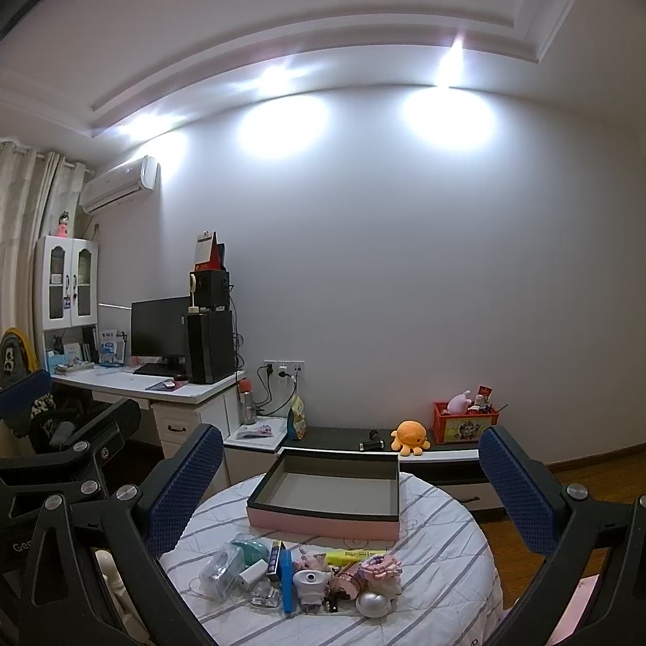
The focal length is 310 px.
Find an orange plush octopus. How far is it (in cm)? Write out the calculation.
Location: (407, 436)
Endpoints: (392, 438), (427, 438)
Size in pixels = 427 - 392 = 35 px
Physical size ~ 16.4 cm
Distance from the camera = focal length * physical size / size in pixels = 310 * 16.4 / 35 = 145.3 cm
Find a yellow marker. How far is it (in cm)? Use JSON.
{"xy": [355, 555], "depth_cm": 39.8}
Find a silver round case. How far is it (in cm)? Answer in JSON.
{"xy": [373, 603], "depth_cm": 28.2}
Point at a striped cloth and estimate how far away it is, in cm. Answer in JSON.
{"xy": [449, 562], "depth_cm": 36.8}
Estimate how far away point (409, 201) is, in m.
1.52
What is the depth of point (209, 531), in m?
0.44
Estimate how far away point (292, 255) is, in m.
1.62
